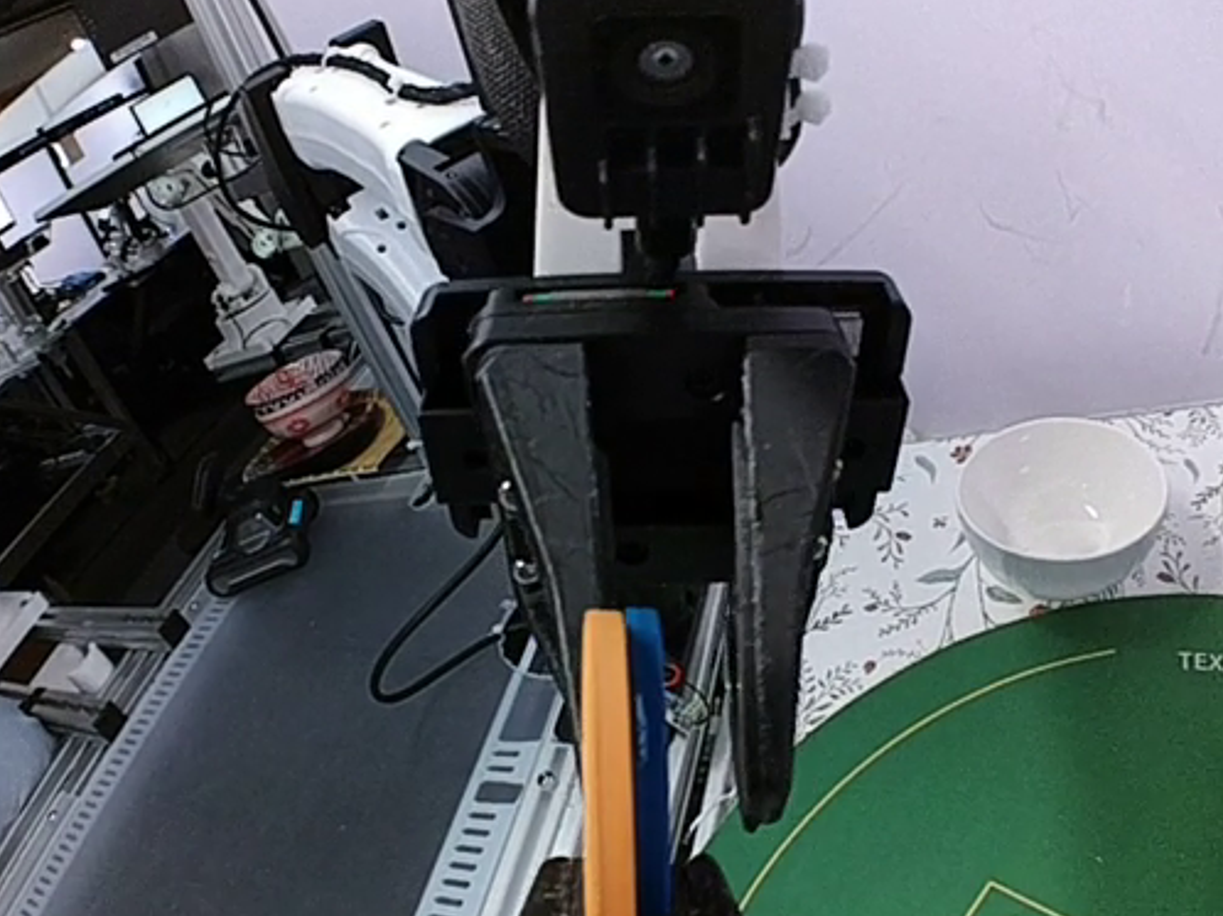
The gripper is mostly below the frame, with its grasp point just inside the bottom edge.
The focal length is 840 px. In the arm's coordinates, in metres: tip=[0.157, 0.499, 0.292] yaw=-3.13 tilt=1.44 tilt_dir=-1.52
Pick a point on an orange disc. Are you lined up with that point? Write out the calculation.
Orange disc: at (607, 681)
Where the gripper would land if it went straight down: below the picture
Offset right in the picture ≈ 0.008 m
Offset up in the picture ≈ 0.007 m
Picture right, in the arm's axes = (cos(yaw), sin(yaw)) = (cos(-3.13), sin(-3.13)) = (-1.000, -0.012)
Picture up, in the arm's axes = (-sin(yaw), cos(yaw)) = (0.012, -1.000)
Move = offset right · picture right + offset up · picture up = 0.008 · (-1.000, -0.012) + 0.007 · (0.012, -1.000) = (-0.008, -0.007) m
Target = tip + move = (0.157, 0.499) + (-0.008, -0.007) = (0.149, 0.492) m
Distance to move = √((-0.008)² + (-0.007)²) = 0.011 m
Lined up (within 0.02 m)? 0.011 < 0.02, so yes
